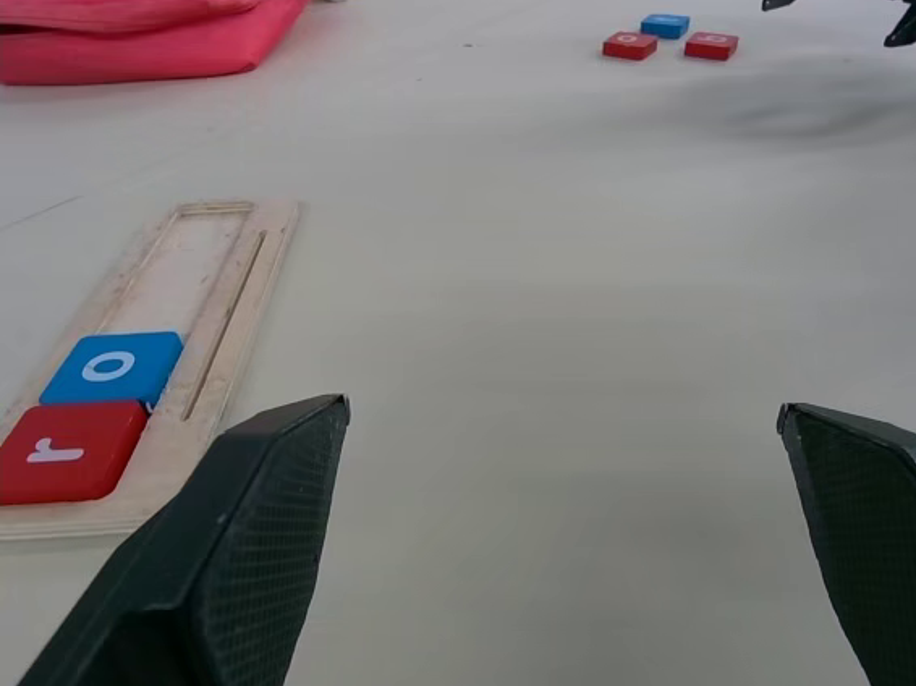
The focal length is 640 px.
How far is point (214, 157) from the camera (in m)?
0.317
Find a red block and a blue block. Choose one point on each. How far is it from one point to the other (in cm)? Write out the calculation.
Red block: pixel (635, 46), depth ≈ 40.3 cm
Blue block: pixel (670, 28), depth ≈ 42.8 cm
Offset across the image ≈ 3.9 cm
Depth offset = 42.8 - 40.3 = 2.5 cm
Straight-line distance = √(offset across the image² + depth offset²) = √(3.9² + 2.5²) = 4.6 cm
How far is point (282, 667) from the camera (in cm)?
7.4
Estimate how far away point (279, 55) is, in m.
0.448
